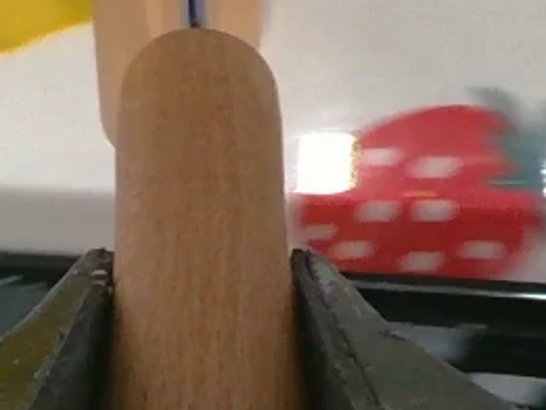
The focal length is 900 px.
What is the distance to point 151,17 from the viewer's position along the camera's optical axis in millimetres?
191

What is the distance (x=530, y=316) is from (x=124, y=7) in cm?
17.6

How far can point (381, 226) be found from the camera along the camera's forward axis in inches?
10.83

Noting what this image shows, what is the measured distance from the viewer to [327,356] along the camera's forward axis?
10.4 cm

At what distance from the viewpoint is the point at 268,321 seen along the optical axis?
11.9 cm

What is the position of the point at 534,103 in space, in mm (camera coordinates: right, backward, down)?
(68, -240, -27)

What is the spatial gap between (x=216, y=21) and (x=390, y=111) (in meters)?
0.075

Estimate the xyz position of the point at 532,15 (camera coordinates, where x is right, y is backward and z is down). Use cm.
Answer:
(6.3, -22.3, -4.7)

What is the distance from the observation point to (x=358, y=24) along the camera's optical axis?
23.2 centimetres

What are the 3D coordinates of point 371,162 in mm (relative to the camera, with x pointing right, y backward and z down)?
(28, -262, -13)

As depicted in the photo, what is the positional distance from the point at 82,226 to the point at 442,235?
0.383 ft

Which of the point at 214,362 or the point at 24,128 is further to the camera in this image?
the point at 24,128

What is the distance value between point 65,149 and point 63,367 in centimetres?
19.0

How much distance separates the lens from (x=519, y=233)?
0.873 feet

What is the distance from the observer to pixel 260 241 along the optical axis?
0.417 feet

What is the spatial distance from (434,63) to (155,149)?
0.393 feet

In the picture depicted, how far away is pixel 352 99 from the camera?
248 millimetres

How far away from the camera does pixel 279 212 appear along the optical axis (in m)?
0.136

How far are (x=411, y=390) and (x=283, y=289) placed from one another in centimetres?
3.9
